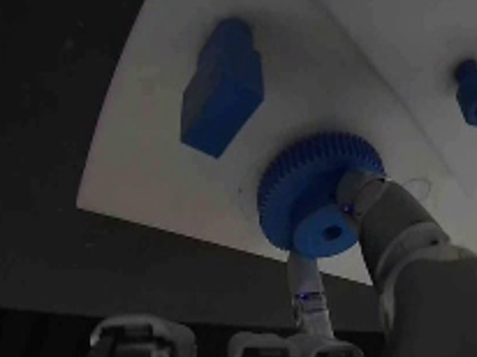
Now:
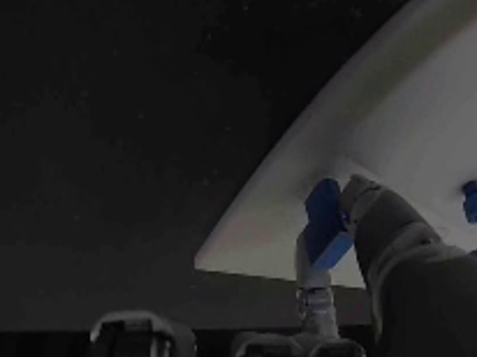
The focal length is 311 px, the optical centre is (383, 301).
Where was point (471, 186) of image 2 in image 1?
[467, 71]
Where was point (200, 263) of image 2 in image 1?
[87, 201]
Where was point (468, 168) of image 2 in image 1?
[463, 32]
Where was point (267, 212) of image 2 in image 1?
[160, 107]
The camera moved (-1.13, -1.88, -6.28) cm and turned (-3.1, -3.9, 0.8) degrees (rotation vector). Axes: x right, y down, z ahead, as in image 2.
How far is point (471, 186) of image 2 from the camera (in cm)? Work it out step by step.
Match in image 1: (467, 71)
Lens distortion: too large to triangulate
Depth ≈ 14.4 cm
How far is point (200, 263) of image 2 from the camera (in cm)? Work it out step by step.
Match in image 1: (87, 201)
Lens distortion: too large to triangulate
Depth ≈ 15.9 cm
